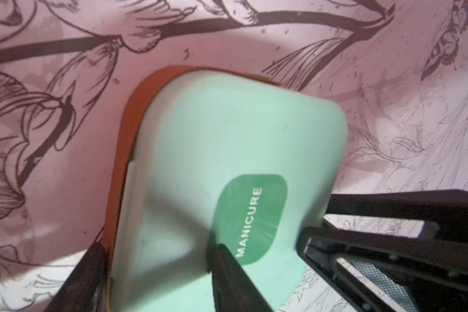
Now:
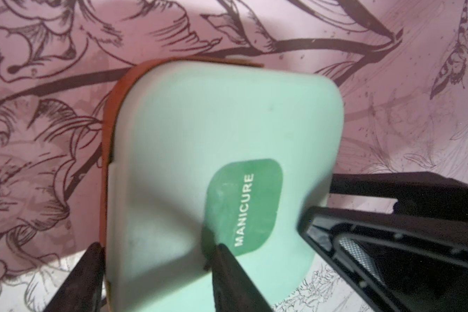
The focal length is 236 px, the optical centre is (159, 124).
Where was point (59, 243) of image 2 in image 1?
[14, 233]
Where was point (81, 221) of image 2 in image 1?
[39, 209]
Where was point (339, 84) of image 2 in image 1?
[327, 62]
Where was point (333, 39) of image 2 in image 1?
[321, 13]
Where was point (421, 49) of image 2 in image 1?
[414, 27]
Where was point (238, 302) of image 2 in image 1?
on the gripper
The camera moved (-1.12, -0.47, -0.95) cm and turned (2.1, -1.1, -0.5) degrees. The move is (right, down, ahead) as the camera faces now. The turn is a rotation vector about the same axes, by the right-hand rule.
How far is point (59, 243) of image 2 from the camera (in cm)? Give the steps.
Match in image 1: (14, 233)
Lens distortion: small, but non-square pixels can throw off triangulation
Depth ≈ 9.6 cm
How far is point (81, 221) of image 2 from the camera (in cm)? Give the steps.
Match in image 1: (39, 209)
Lens distortion: small, but non-square pixels can throw off triangulation
Depth ≈ 9.8 cm
